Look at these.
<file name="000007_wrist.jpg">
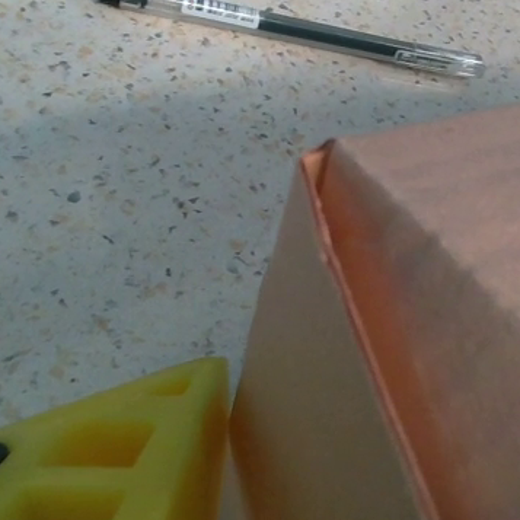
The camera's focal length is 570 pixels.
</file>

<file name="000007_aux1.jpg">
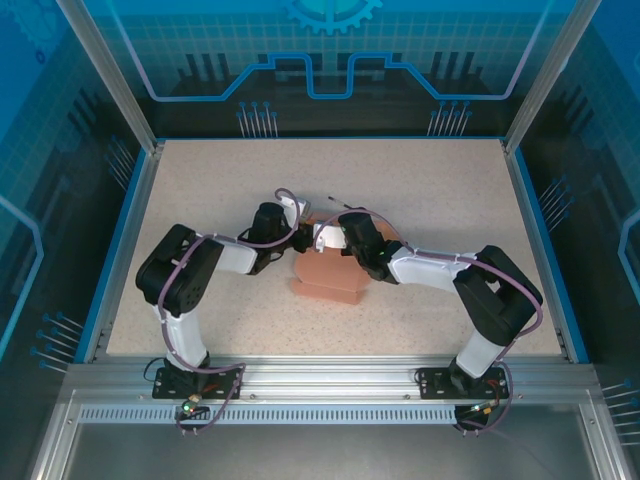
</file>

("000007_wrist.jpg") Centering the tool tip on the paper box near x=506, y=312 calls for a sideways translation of 2.0 centimeters right.
